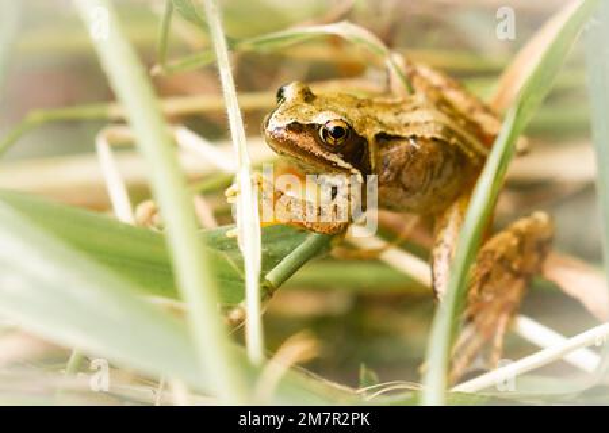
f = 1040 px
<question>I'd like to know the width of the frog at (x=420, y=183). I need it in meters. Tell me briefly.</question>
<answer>From the image, the width of the frog at (x=420, y=183) is estimated at 0.033 m.</answer>
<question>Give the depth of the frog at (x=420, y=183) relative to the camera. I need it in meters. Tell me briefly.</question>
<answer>The range from the camera to the frog at (x=420, y=183) is 0.158 m.</answer>
